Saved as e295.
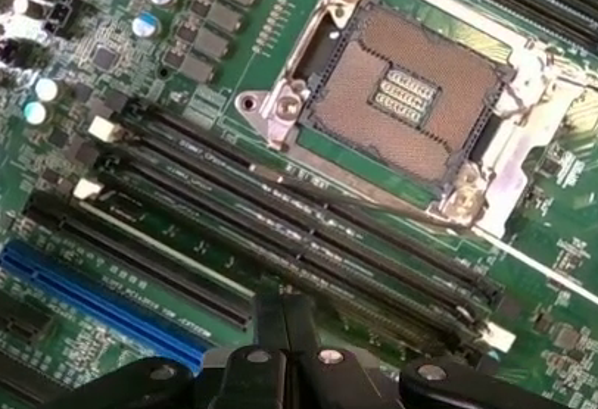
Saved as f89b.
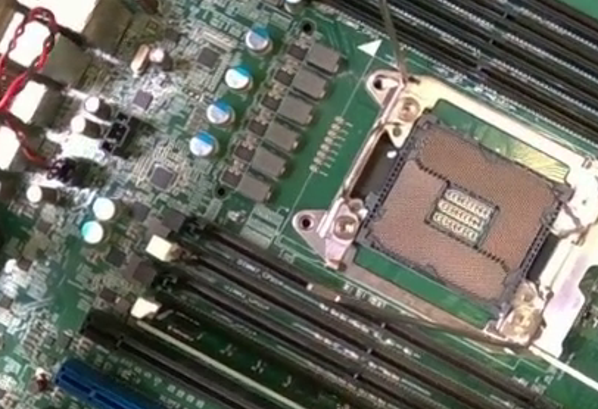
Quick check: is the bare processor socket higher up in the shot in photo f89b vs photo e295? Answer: no
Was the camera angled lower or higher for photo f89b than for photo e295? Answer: higher
